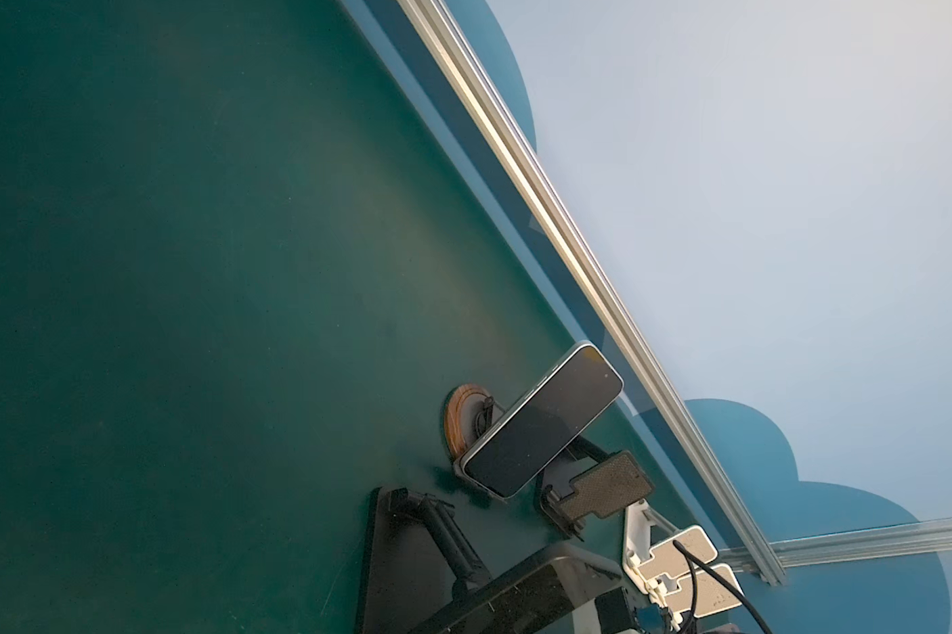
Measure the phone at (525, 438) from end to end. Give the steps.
Physical size ≈ 14.4 cm
Opposite edges: (477, 485), (607, 361)
Size in the image = √((607 - 477)² + (485 - 361)²) = 180 px
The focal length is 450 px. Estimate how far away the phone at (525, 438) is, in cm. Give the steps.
Depth = focal length × physical size / size in the image = 450 × 14.4 / 180 = 36.0 cm
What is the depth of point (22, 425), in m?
0.192
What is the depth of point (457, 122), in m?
0.511
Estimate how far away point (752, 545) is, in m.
0.799
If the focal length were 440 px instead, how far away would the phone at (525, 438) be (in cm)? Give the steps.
Depth = focal length × physical size / size in the image = 440 × 14.4 / 180 = 35.2 cm
